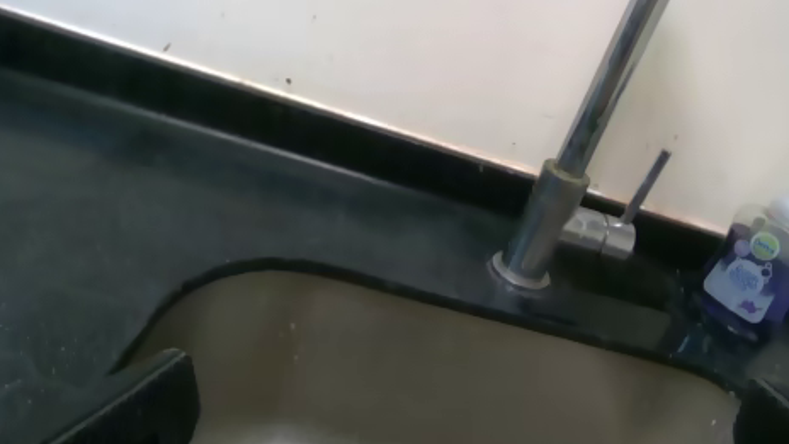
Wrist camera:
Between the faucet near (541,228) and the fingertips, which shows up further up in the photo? the faucet near (541,228)
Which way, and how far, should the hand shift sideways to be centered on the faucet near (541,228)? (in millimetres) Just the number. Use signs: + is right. 34
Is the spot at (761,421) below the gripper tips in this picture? yes
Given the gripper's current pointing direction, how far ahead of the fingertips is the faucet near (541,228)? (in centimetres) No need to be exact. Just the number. 24
